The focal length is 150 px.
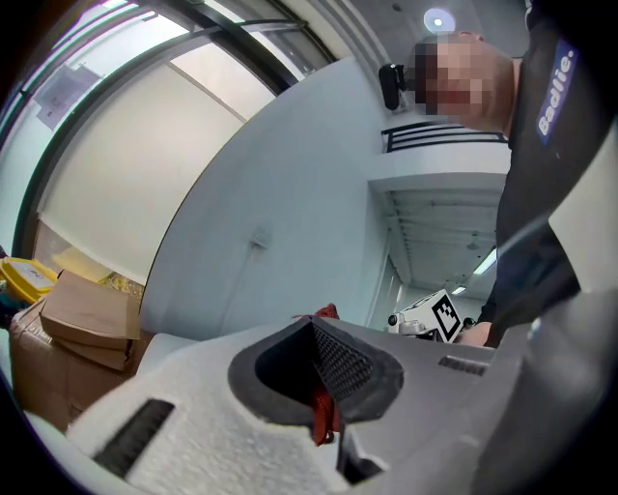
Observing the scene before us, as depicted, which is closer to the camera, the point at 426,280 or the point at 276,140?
the point at 276,140

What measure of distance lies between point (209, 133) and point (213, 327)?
105.0cm

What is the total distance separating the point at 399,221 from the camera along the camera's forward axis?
1957 mm

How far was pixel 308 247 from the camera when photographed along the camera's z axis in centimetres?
86.0

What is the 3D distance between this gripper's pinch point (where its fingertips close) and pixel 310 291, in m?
0.819

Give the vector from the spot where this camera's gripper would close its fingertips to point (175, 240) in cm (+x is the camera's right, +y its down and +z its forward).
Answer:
(-46.6, -7.4, 28.6)

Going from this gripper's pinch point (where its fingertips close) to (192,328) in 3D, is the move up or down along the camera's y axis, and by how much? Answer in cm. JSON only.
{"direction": "down", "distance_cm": 27.1}

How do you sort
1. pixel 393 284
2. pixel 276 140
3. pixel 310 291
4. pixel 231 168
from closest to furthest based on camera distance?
pixel 231 168 → pixel 276 140 → pixel 310 291 → pixel 393 284

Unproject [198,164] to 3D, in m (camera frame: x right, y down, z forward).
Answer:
(-0.622, -0.458, 0.640)

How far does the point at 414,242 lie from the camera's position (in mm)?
2186

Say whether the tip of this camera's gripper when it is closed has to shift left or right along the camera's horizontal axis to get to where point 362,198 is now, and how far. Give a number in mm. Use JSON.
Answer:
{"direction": "right", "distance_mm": 494}

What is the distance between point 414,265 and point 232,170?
361.2 centimetres

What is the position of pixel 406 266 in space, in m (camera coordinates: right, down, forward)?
(2.093, 0.436, 2.797)

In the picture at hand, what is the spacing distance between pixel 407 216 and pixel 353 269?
4.199ft

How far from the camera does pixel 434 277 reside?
2.862m

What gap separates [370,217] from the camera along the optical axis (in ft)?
4.684

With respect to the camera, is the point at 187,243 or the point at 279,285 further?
the point at 279,285

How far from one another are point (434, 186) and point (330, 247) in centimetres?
117.9

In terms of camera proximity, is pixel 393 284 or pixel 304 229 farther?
pixel 393 284

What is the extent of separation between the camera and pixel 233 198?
1.780ft

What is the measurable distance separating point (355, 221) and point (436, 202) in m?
1.169

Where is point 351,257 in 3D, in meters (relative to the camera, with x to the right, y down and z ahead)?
(0.355, 0.097, 1.205)

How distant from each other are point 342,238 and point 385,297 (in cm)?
221.1

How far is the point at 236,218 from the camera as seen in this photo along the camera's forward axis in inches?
22.09

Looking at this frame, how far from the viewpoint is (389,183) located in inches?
50.31

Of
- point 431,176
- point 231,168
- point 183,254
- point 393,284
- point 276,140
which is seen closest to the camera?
point 183,254

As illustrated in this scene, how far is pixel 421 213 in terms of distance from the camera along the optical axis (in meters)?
1.626
